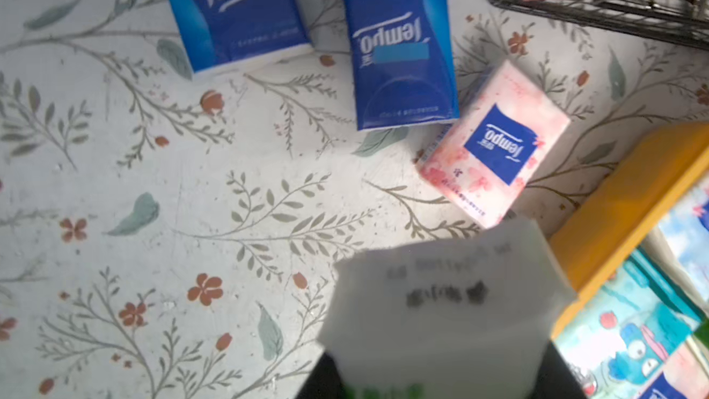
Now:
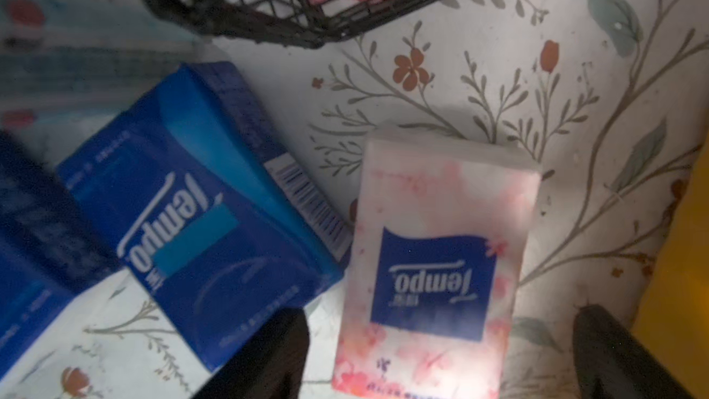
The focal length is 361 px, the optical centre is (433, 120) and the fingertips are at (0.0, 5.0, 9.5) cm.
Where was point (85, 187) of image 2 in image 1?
out of view
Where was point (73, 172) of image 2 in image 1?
out of view
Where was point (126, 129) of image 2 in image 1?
out of view
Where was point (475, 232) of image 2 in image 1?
[534, 129]
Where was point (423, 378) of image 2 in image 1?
[473, 190]
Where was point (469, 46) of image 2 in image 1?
[550, 49]
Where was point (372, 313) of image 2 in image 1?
[466, 142]
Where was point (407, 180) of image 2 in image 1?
[517, 87]
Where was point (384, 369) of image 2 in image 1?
[456, 175]
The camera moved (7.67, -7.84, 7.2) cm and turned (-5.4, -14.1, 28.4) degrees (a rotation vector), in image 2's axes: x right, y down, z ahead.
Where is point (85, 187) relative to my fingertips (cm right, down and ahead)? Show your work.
In image 1: out of view, so can't triangulate
Depth by eye: about 10.2 cm
Right of the camera = (x - centre x) * depth / focal length = (85 - 433) * 10.2 / 361 = -9.8 cm
Down from the camera = (y - centre y) * depth / focal length = (187 - 120) * 10.2 / 361 = 1.9 cm
From the fingertips = (right, down, depth) - fingertips = (-9.8, 1.9, 10.2) - (0.0, 5.0, 9.5) = (-9.8, -3.1, 0.7) cm
Between the fingers? no
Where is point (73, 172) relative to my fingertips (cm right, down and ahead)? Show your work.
In image 1: out of view, so can't triangulate
Depth by eye: about 10.2 cm
Right of the camera = (x - centre x) * depth / focal length = (73 - 433) * 10.2 / 361 = -10.2 cm
Down from the camera = (y - centre y) * depth / focal length = (172 - 120) * 10.2 / 361 = 1.5 cm
From the fingertips = (right, down, depth) - fingertips = (-10.2, 1.5, 10.2) - (0.0, 5.0, 9.5) = (-10.2, -3.5, 0.7) cm
Between the fingers? no
